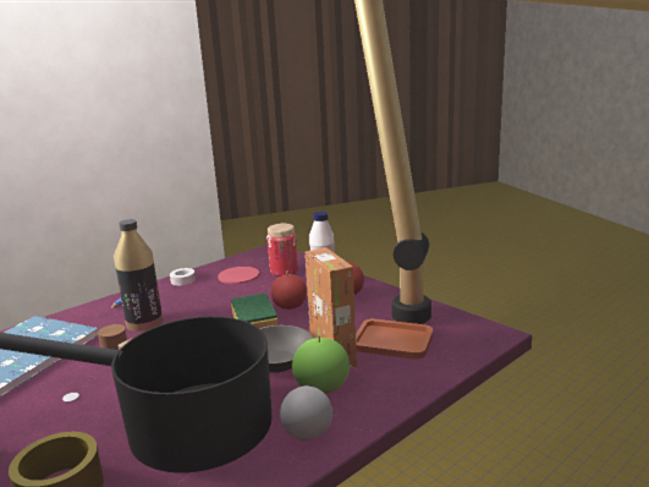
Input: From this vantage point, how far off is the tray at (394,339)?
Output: roughly 1008 mm
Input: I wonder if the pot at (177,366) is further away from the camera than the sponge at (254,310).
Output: nope
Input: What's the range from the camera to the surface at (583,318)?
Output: roughly 2601 mm
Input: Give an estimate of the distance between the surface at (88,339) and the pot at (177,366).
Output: roughly 275 mm
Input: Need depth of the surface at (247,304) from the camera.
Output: roughly 1108 mm
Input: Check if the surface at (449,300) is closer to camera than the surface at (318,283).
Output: nope
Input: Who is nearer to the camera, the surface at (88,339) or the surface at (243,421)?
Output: the surface at (243,421)
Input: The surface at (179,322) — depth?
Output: roughly 867 mm
